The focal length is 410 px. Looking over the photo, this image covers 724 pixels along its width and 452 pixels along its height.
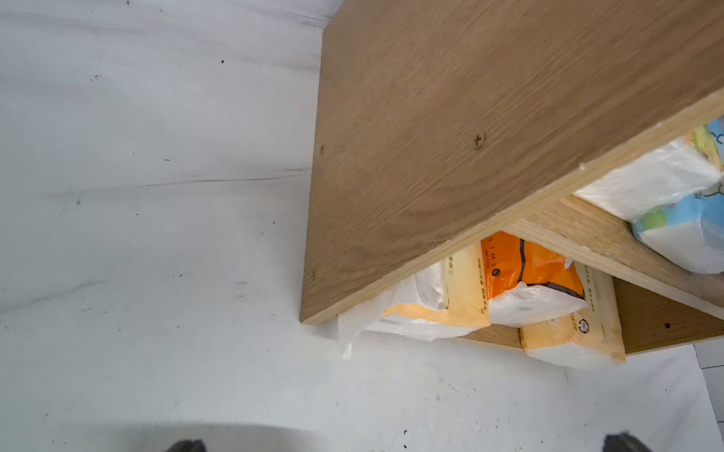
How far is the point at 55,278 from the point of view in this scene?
0.699 feet

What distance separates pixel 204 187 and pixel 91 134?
6.5 centimetres

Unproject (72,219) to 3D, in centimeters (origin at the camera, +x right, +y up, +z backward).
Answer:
(-14.9, 0.3, -22.5)

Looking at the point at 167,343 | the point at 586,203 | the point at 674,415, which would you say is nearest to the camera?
the point at 586,203

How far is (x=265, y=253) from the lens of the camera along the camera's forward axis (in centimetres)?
27.9

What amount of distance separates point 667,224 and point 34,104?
33.7 centimetres

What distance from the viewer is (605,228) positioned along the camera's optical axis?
201mm

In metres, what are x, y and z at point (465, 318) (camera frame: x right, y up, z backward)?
(0.069, -0.057, -0.271)

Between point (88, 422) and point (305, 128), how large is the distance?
0.734ft

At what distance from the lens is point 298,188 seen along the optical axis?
312mm

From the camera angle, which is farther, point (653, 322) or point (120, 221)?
point (653, 322)

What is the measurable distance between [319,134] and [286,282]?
0.114m

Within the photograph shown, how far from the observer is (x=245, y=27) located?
0.340 metres

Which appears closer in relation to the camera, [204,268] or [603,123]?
[603,123]

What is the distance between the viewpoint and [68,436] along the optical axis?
0.196 meters

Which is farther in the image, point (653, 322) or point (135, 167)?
point (653, 322)

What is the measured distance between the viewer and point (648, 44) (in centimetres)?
11.9

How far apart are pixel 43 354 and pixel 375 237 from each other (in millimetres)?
162

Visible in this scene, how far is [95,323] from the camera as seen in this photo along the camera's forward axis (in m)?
0.215

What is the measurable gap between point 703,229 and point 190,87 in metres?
0.316

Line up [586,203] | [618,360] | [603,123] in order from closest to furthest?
[603,123], [586,203], [618,360]

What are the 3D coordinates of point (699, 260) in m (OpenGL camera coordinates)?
(0.189, -0.018, -0.220)

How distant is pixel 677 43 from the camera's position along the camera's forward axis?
111mm
